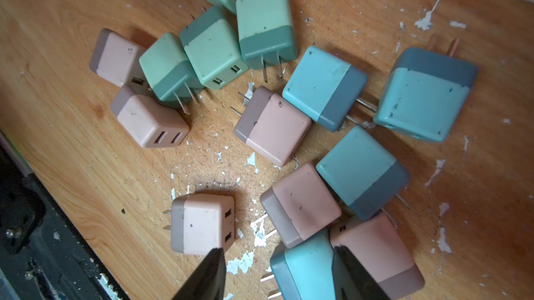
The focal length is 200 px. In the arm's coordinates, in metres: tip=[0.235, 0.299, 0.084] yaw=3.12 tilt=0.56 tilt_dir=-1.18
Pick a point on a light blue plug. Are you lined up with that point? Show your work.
Light blue plug: at (306, 279)
Spot straight below the gripper: (294, 226)
Gap right in the image ≈ 0.008 m
Gap up in the image ≈ -0.032 m
Image right, in the arm's axes = (cos(yaw), sin(yaw)) = (cos(3.12), sin(3.12)) = (-1.000, 0.022)
Image up, in the arm's axes = (-sin(yaw), cos(yaw)) = (-0.022, -1.000)
Move = gap right × image right + gap up × image up = 0.008 × (-1.000, 0.022) + (-0.032) × (-0.022, -1.000) = (-0.007, 0.032) m
Goal = tip + move = (0.235, 0.299) + (-0.007, 0.032) = (0.228, 0.331) m
Distance to move = √((-0.007)² + 0.032²) = 0.033 m
Lined up (within 0.02 m)? 0.033 ≥ 0.02, so no
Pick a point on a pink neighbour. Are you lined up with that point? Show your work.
Pink neighbour: at (375, 251)
Spot straight below the gripper: (294, 226)
Gap right in the image ≈ 0.051 m
Gap up in the image ≈ -0.010 m
Image right, in the arm's axes = (cos(yaw), sin(yaw)) = (cos(3.12), sin(3.12)) = (-1.000, 0.022)
Image up, in the arm's axes = (-sin(yaw), cos(yaw)) = (-0.022, -1.000)
Move = gap right × image right + gap up × image up = 0.051 × (-1.000, 0.022) + (-0.010) × (-0.022, -1.000) = (-0.051, 0.011) m
Goal = tip + move = (0.235, 0.299) + (-0.051, 0.011) = (0.184, 0.310) m
Distance to move = √((-0.051)² + 0.011²) = 0.052 m
Lined up (within 0.02 m)? 0.052 ≥ 0.02, so no
